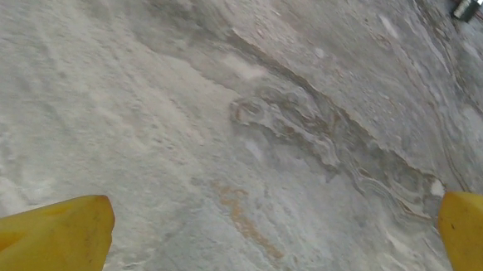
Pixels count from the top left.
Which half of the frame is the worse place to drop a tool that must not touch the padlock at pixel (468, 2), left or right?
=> right
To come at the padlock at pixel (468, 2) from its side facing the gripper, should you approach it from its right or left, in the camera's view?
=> left
